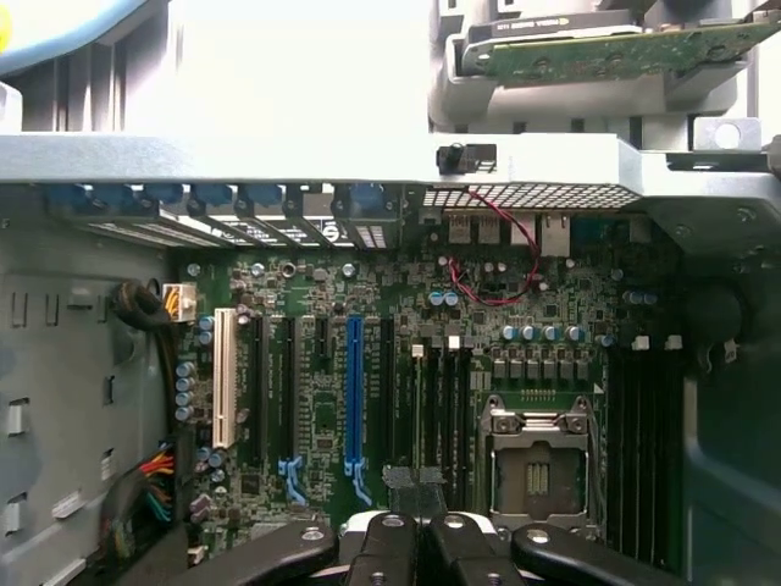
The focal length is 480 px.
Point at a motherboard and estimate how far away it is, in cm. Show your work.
Position in the image: (337, 369)
Endpoints: (178, 392), (609, 373)
Apparent size = sqrt((609 - 178)^2 + (392 - 373)^2) = 431 px
True size: about 27.6 cm
Distance = focal length * true size / apparent size = 480 * 27.6 / 431 = 30.7 cm
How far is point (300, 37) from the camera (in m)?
0.33
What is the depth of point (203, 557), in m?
0.31
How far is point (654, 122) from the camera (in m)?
0.33
